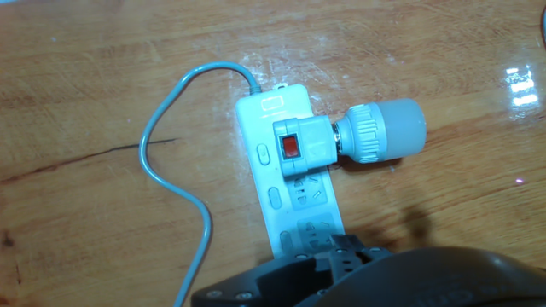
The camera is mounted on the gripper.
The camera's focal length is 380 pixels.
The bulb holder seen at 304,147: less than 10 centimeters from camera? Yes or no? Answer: No.
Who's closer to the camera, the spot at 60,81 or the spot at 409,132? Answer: The spot at 409,132.
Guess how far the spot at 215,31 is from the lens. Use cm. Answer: 39.6 centimeters.
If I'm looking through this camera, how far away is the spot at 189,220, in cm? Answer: 38.9 centimeters.
